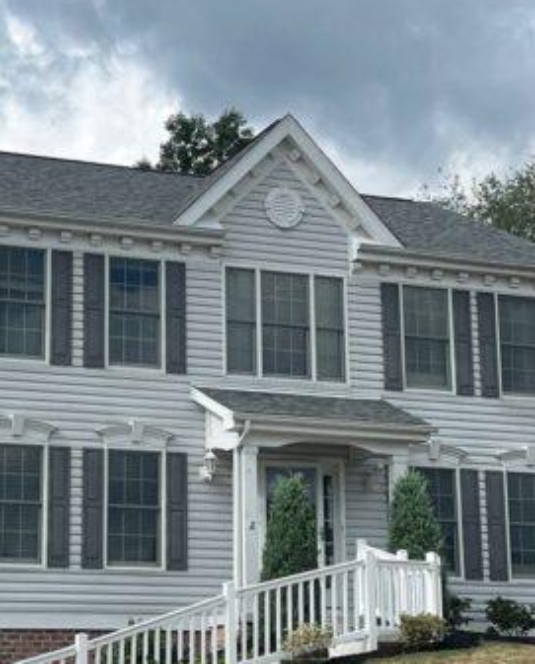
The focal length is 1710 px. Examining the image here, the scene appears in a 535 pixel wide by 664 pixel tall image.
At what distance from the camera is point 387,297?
26364 millimetres

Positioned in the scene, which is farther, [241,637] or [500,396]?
[500,396]

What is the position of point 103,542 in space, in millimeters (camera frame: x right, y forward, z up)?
(-2233, 23252, -2865)

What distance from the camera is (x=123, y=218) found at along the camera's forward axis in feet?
79.9

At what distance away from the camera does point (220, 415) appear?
77.8 feet

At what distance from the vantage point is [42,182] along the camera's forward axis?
2583cm

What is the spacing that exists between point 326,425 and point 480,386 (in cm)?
389

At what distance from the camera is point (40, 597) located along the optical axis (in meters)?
22.7

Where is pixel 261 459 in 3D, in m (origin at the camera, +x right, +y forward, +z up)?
(-0.09, 24.34, -1.81)

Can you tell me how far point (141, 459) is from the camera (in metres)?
23.8

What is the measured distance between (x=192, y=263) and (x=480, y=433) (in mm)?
5234

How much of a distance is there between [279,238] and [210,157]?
23.3 meters

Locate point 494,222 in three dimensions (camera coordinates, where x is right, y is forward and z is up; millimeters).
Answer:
(6482, 48971, 3133)

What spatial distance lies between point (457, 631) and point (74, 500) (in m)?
5.57

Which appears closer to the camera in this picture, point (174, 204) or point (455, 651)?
point (455, 651)

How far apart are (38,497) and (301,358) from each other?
4.74m

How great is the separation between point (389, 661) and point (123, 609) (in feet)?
16.4

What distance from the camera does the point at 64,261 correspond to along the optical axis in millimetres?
24034

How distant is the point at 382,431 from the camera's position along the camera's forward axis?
2406cm

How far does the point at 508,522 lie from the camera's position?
26098 millimetres
